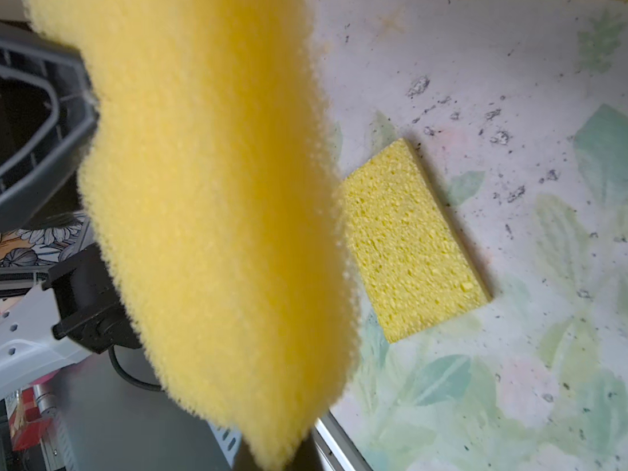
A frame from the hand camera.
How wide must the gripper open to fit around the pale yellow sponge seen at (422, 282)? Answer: 7.2 cm.
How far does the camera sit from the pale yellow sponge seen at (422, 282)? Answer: 26.8 cm.
